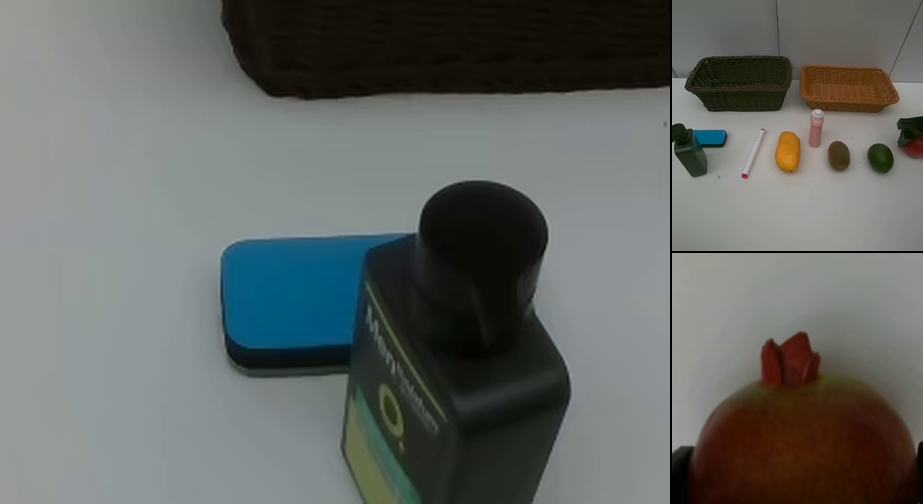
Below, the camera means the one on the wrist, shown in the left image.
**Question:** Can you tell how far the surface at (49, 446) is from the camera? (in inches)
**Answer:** 16.4 inches.

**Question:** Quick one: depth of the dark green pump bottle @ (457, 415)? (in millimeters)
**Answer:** 321 millimeters.

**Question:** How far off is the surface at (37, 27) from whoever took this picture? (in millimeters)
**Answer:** 546 millimeters.

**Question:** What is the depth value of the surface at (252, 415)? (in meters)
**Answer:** 0.432 meters.

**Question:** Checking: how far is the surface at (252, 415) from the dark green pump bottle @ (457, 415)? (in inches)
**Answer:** 5.0 inches.

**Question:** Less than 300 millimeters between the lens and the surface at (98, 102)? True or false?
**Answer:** False.

